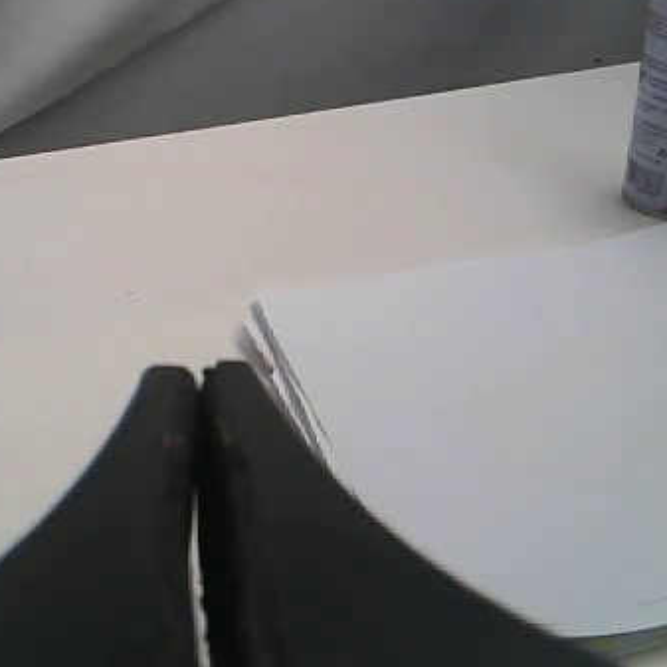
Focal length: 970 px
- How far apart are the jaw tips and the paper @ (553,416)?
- Roughly 33.6 cm.
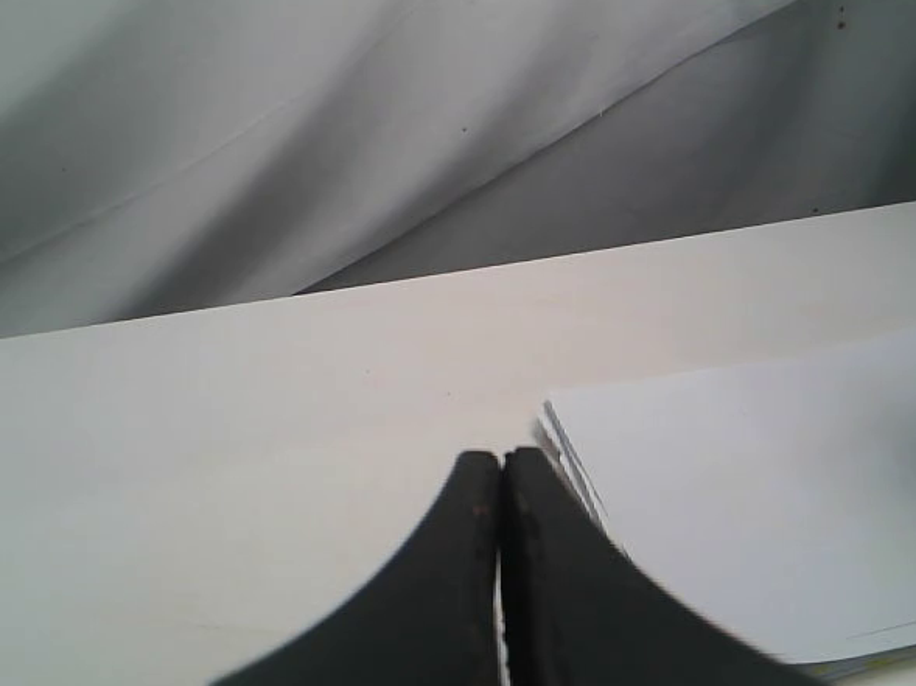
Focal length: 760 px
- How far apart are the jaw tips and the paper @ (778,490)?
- Roughly 33.5 cm.
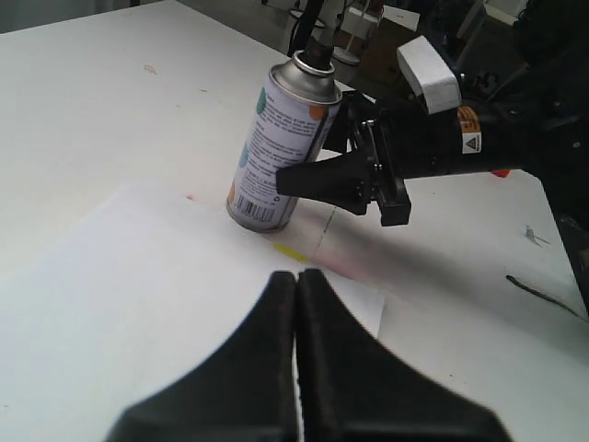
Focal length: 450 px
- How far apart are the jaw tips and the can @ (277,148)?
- Roughly 21.9 cm.
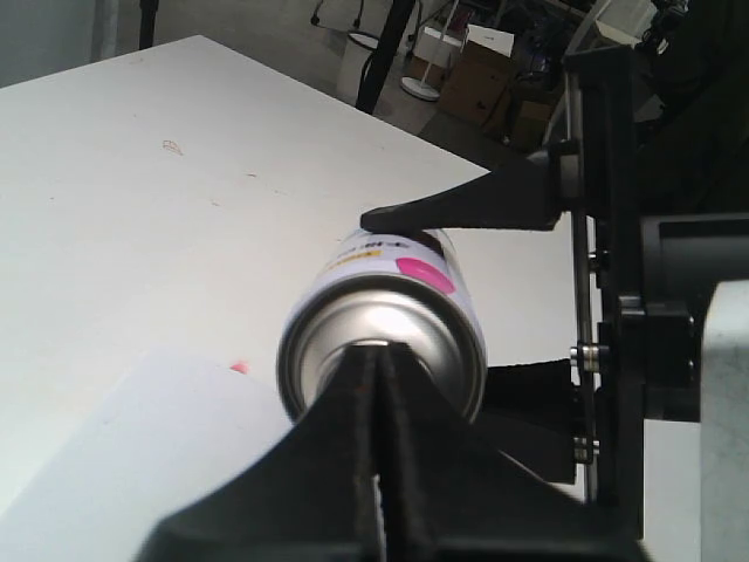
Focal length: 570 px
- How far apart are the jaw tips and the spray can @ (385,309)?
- Roughly 2.7 cm.
